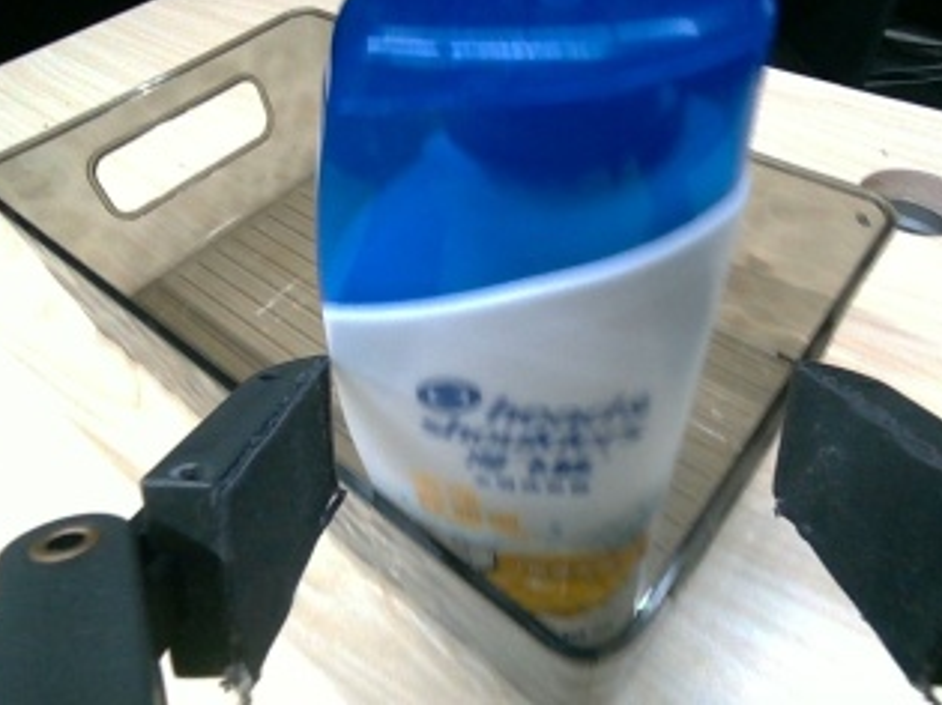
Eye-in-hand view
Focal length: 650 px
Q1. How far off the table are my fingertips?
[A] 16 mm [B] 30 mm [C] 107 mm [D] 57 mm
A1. C

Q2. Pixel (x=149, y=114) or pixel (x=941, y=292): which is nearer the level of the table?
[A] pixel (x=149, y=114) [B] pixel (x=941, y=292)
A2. B

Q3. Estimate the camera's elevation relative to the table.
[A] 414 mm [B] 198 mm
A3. B

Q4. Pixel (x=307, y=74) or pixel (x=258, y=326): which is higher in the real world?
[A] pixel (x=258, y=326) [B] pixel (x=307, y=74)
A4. B

